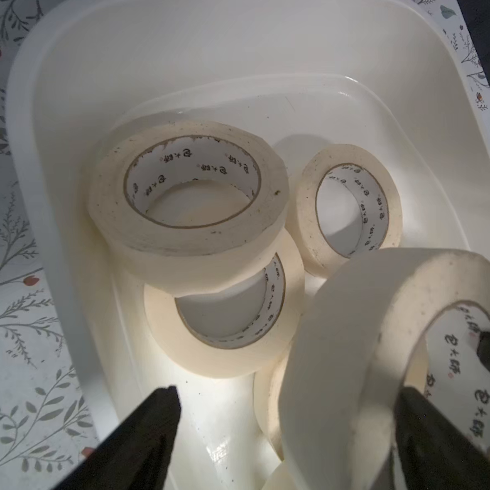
[INFO] in-plane offset from the gripper axis to the tape roll seen at column 188, row 259: left 49 millimetres and up 13 millimetres
[INFO] end effector to the tape roll seen at column 188, row 259 axial: 68 millimetres
